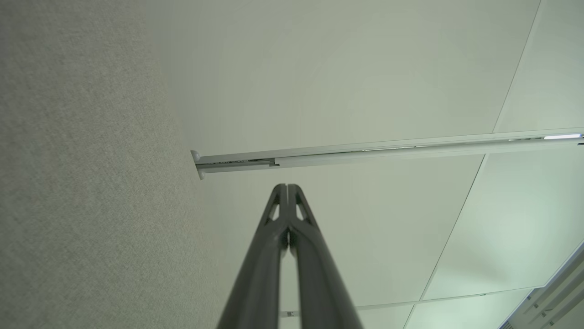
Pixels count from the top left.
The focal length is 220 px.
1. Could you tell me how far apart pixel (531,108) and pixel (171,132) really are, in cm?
About 102.1 centimetres apart.
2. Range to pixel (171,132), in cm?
It's roughly 32.5 centimetres from the lens.
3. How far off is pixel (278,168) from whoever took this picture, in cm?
It's about 81.0 centimetres away.
